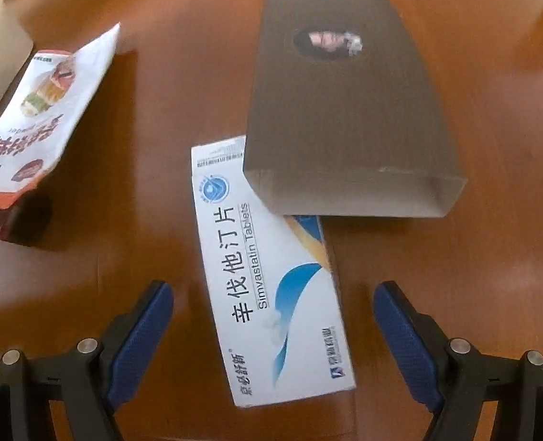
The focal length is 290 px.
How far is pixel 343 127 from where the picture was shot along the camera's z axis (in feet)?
0.309

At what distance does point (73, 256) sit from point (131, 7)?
0.182 meters

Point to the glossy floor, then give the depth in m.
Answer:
(490, 285), 0.111 m

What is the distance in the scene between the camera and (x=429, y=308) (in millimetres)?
112

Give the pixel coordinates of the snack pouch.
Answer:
[40, 117]

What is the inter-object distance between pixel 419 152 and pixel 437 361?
0.219 feet

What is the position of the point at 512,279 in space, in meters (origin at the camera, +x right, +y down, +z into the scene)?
(0.122, 0.032, 0.111)

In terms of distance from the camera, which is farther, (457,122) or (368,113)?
(457,122)

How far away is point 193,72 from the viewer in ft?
0.467

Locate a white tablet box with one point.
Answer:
[275,285]

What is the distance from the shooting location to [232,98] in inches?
5.42

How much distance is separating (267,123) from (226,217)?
0.149ft

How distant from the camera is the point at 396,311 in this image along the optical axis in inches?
3.52

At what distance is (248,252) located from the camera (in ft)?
0.395

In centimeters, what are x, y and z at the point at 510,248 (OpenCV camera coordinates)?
(12.1, 1.6, 11.4)

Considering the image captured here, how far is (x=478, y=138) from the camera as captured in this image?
0.127 m

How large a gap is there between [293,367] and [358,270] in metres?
0.048

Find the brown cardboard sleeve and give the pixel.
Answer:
(347,108)

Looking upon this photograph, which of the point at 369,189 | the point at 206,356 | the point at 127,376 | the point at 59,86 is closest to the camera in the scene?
the point at 127,376

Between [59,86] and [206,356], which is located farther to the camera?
[59,86]

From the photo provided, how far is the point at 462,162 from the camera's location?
0.408 feet
